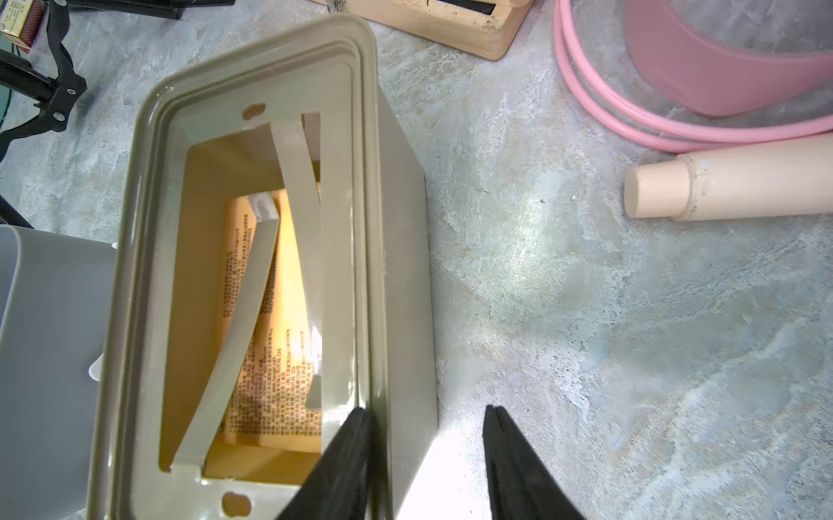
Gripper needs to go left or right to reach the wooden rolling pin near 721,185? -> Right
Is the tissue paper near 289,289 left or right of the gripper, and by how much? Report lengths in cm. -> 5.8 cm to the left
For the wooden rolling pin near 721,185, give the up-or-down offset from the gripper's boresight in the wrist image. Report lengths in cm. -> 5.7 cm up
From the hand camera, give the tissue paper near 289,289's vertical offset from the gripper centerline. Report lengths in cm. -> 2.1 cm up
Given the gripper's current pointing direction, how far ahead of the fingertips is the tissue paper near 289,289? Report lengths in cm. -> Roughly 4.3 cm
What's the depth to the wooden rolling pin near 721,185? Report lengths in cm. -> Roughly 12.8 cm
